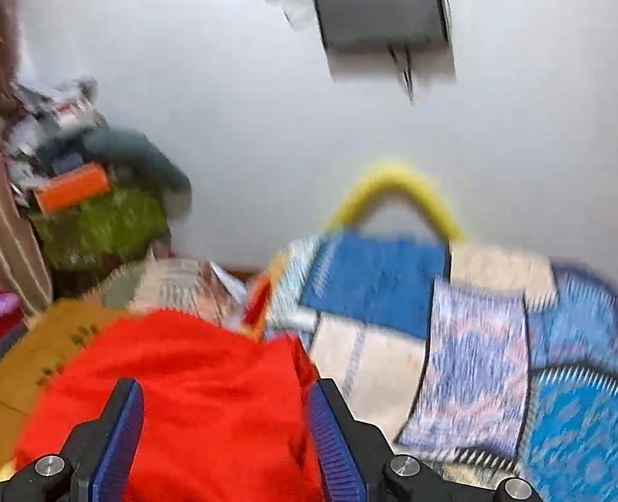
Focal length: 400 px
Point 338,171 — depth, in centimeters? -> Roughly 139.3cm.
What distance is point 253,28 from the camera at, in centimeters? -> Roughly 121.9cm.
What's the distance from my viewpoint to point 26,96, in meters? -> Roughly 1.374m.
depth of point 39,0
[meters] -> Roughly 1.294m.
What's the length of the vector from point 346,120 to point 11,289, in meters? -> Roughly 1.477m.
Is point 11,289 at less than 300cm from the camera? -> Yes.
